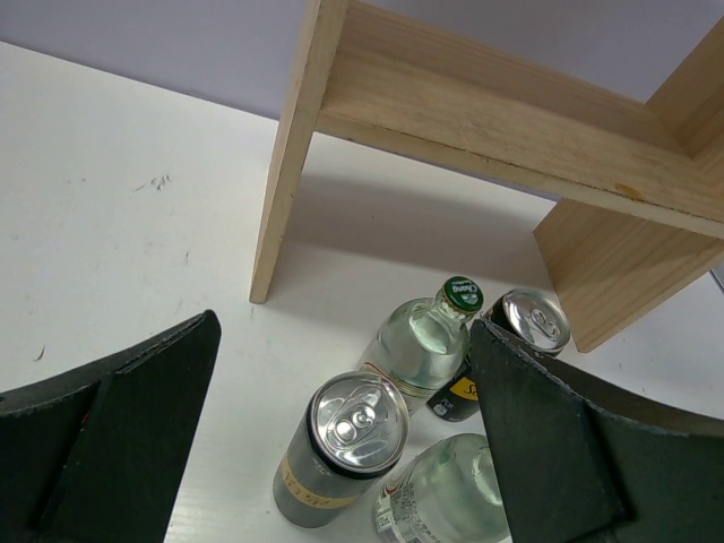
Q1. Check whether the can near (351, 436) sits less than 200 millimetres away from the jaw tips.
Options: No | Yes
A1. Yes

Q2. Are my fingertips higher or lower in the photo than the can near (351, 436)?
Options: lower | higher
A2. higher

